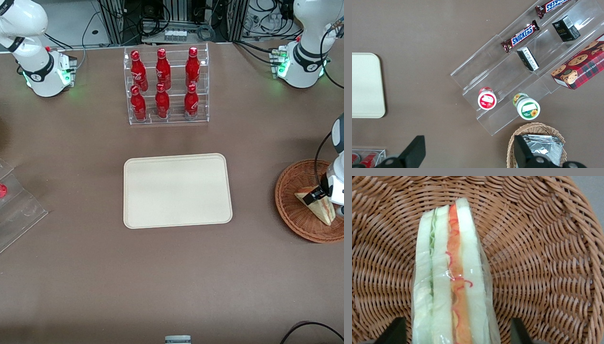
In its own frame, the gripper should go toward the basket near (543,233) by 8.1 cm right and 6.8 cm up.
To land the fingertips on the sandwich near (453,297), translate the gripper 0.2 cm left, 3.1 cm up and 2.5 cm back.
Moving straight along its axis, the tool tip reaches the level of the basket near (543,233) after 5.7 cm.
